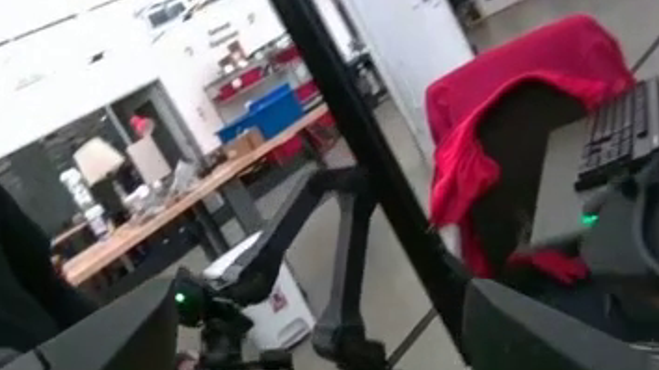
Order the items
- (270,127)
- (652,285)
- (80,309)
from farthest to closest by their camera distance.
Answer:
(270,127) → (80,309) → (652,285)

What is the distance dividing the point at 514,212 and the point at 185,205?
6.617ft

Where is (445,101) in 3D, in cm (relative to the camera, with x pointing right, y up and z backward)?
(30.9, 22.5, -167.8)

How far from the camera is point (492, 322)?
0.315ft

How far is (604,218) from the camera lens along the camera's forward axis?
374 millimetres

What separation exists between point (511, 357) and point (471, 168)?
1562 millimetres

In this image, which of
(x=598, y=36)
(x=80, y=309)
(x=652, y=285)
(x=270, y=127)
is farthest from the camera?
(x=270, y=127)

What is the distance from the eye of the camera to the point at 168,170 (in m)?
3.427

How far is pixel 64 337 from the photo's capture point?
75 millimetres

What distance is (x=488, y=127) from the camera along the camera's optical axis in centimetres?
164.4

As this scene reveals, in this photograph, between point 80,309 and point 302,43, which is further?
point 80,309

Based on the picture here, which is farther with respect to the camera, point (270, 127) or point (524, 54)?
point (270, 127)

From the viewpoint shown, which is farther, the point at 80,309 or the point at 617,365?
the point at 80,309

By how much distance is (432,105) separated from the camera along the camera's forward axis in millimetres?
1693

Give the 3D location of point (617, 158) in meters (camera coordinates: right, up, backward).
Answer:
(0.499, 0.045, -1.113)

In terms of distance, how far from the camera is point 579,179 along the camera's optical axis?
1.138m

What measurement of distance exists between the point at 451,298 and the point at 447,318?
0.029 metres

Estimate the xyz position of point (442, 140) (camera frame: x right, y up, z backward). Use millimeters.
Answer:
(297, 119, -1665)

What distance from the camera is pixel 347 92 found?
2.129 feet

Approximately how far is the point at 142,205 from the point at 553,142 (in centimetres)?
251.6

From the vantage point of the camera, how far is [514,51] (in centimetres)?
162.8

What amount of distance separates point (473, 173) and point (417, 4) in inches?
121.81

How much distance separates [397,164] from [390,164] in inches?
0.51
